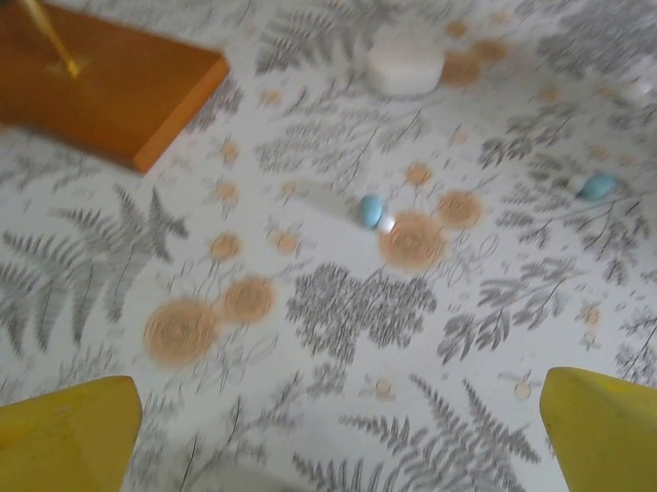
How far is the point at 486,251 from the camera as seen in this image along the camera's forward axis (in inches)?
9.83

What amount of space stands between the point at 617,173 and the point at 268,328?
262 mm

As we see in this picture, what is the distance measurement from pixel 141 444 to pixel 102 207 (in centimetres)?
15.4

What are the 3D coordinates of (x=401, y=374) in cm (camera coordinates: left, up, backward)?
(-3.7, -6.9, -21.4)

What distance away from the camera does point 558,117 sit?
30.6cm

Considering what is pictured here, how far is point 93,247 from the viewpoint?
252 millimetres

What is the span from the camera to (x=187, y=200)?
269 mm

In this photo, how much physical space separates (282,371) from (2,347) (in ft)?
0.52

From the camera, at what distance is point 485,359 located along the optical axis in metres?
0.22

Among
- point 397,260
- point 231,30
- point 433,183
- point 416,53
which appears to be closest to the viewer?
point 397,260

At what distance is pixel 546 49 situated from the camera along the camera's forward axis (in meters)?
0.34

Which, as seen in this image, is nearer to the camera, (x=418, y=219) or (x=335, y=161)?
(x=418, y=219)

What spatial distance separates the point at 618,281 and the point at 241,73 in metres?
0.31

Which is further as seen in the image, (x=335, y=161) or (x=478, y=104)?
(x=478, y=104)

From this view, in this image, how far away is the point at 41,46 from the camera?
1.052ft

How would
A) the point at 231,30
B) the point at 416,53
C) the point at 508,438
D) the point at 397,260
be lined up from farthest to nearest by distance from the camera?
1. the point at 231,30
2. the point at 416,53
3. the point at 397,260
4. the point at 508,438

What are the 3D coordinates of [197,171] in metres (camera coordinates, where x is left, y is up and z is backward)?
(0.095, 0.053, -0.281)

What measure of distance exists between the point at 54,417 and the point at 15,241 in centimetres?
24.4

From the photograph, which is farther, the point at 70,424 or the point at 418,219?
the point at 418,219

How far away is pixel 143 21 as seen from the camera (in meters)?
0.37

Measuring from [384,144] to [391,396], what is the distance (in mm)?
175

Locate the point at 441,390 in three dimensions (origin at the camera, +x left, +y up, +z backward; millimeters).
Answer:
(-58, -76, -210)

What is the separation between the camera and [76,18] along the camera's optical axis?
13.35 inches
